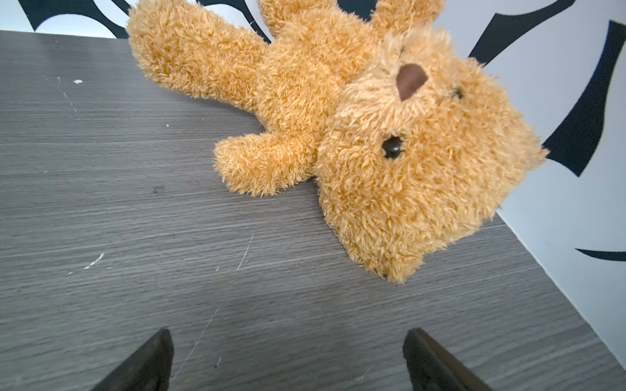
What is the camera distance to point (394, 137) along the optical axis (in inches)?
5.50

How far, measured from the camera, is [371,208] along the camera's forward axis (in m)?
0.146

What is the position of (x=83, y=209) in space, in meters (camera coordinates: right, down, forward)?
(-0.164, 0.009, 0.154)

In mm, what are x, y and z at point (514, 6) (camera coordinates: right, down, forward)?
(219, -194, 291)

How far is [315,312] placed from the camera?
0.483ft

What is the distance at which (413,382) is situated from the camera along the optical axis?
3.57 inches

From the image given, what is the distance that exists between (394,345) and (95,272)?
0.187 metres

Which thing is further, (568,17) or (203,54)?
(568,17)

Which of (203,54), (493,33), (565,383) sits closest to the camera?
(565,383)

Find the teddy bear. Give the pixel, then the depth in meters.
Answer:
(371, 137), 0.142 meters

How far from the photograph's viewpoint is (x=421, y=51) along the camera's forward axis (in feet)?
0.441

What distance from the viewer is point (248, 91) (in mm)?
214

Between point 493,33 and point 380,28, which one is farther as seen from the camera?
point 493,33

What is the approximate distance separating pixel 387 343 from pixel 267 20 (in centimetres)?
26.0

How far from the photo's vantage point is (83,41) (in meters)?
0.288

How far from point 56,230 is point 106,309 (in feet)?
0.226

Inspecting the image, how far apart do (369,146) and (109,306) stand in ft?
0.566

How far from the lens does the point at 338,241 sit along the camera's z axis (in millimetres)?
183
